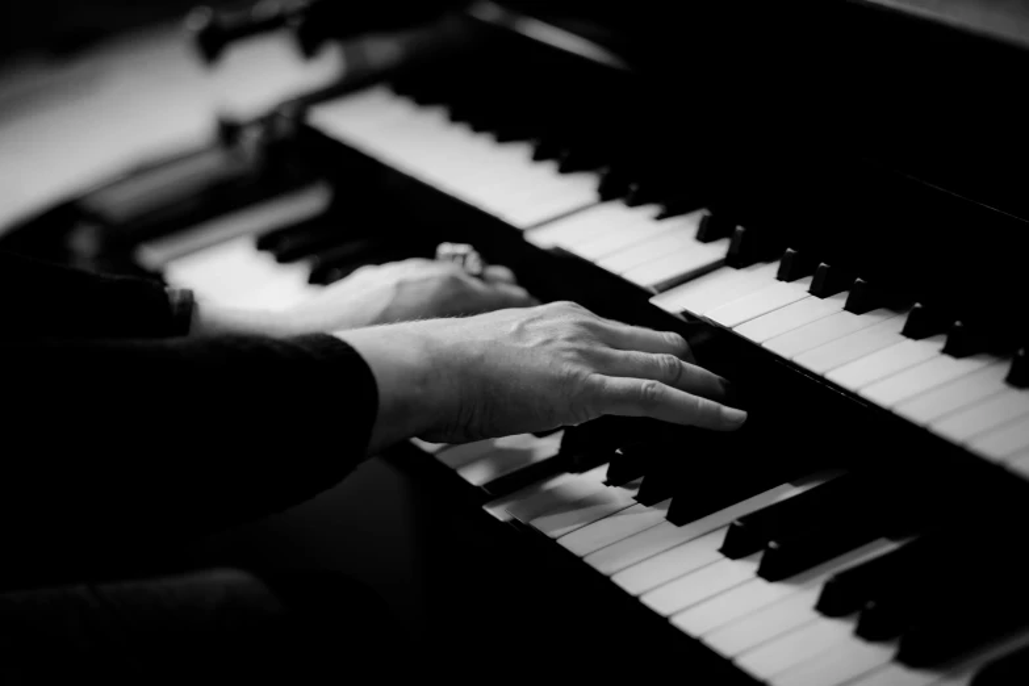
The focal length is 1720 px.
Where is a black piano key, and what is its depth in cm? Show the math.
Location: (791, 515)
Edges: (720, 548), (866, 481)
Size in the image = √((866 − 720)² + (548 − 481)²) = 161 px
Real size ≈ 7.5 cm
Distance from the camera = focal length × real size / size in the image = 1720 × 7.5 / 161 = 80.1 cm
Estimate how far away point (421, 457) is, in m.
0.91
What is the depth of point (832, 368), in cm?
80.9
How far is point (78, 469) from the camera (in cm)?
74.0
